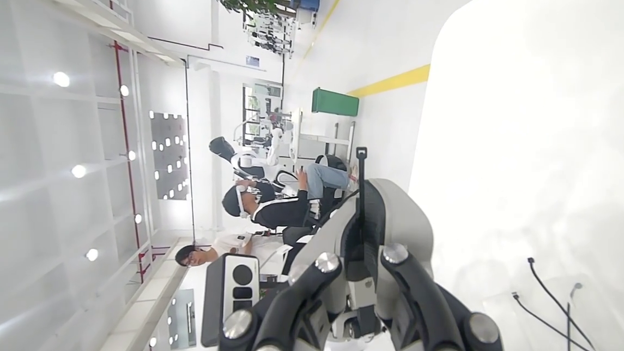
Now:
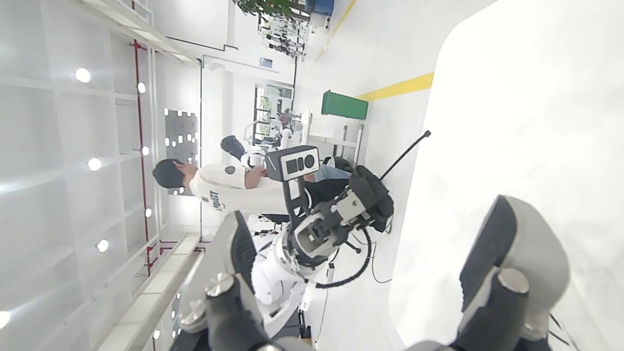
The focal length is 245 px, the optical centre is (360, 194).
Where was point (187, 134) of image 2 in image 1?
[174, 137]
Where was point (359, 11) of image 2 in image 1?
[346, 6]
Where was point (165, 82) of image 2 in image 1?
[149, 83]
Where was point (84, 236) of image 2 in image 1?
[72, 246]
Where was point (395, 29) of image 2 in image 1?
[383, 23]
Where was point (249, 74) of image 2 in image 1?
[236, 73]
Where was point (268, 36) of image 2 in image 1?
[254, 33]
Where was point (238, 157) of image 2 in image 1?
[228, 158]
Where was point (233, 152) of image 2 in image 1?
[222, 154]
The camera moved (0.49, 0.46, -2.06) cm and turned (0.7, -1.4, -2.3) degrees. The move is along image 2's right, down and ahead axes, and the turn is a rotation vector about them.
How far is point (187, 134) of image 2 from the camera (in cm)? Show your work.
Same point in image 1: (174, 137)
Lens distortion: small
Without the rotation = (174, 137) rotated by (-0.7, 1.4, 2.3) degrees = (186, 134)
Parallax in x = 186 − 187 = -1 px, too small to triangulate
Depth ≈ 626.2 cm
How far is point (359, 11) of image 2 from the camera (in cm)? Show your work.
Same point in image 1: (346, 6)
Lens distortion: small
Without the rotation = (346, 6) rotated by (-0.7, 1.4, 2.3) degrees = (360, 11)
Parallax in x = 360 − 359 = 1 px, too small to triangulate
Depth ≈ 321.0 cm
